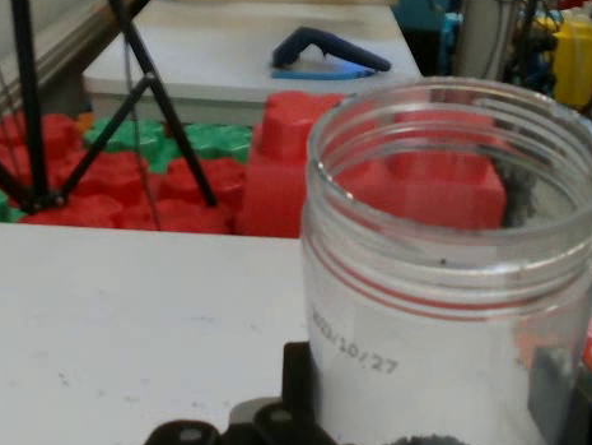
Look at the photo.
Measured from the camera, the spot at pixel (105,123) is 1.28 m away.
Measured from the camera, the spot at pixel (69,9) is 1.93 m away.
The spot at pixel (548,78) has a depth from the camera of 2.44 m.
The spot at pixel (304,0) sits 1.98 m from the camera.
In camera coordinates, the spot at pixel (461,392) has a depth of 0.14 m.
Taking depth into account, the spot at pixel (304,0) and the spot at pixel (461,392) are 1.93 m apart.
